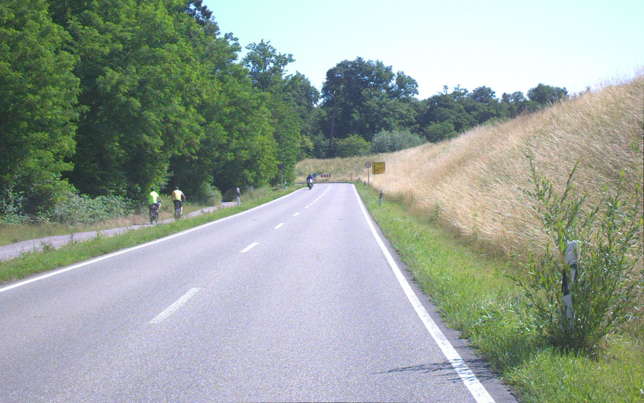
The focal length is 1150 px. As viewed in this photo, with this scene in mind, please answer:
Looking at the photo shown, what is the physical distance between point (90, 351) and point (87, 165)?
42003mm

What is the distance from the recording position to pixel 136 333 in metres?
11.4

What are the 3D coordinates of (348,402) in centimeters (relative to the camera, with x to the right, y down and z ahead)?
(20, 140, 793)

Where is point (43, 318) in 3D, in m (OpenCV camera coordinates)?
(-3.06, 1.33, 12.74)

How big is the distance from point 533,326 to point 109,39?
4256 centimetres

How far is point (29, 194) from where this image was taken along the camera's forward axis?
43382mm

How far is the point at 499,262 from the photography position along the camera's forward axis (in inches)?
771

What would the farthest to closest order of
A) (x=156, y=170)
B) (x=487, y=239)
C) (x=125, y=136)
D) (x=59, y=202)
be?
(x=156, y=170)
(x=125, y=136)
(x=59, y=202)
(x=487, y=239)

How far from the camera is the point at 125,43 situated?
5073 cm

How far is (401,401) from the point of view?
26.3 ft

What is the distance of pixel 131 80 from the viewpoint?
50922 mm

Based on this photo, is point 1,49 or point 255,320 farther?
point 1,49

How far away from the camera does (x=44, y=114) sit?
43.1 meters

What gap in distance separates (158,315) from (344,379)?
465 cm

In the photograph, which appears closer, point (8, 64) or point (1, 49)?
point (8, 64)

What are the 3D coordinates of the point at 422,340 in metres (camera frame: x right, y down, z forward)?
(0.98, 1.37, 11.06)

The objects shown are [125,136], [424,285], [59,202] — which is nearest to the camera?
[424,285]

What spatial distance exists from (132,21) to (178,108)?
4.47 m

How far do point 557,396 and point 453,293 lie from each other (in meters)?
6.86

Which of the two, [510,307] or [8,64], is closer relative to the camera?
[510,307]

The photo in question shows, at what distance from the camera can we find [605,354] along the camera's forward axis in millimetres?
9012

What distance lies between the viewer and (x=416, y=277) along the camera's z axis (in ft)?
58.6

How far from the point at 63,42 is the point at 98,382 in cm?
3602
